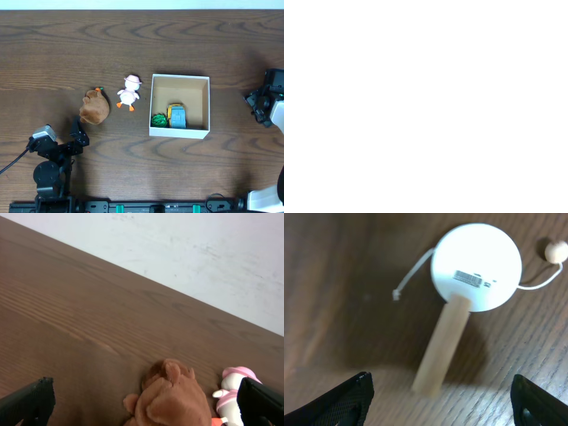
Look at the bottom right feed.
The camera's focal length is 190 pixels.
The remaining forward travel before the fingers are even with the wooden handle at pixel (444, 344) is 1.0 inches.
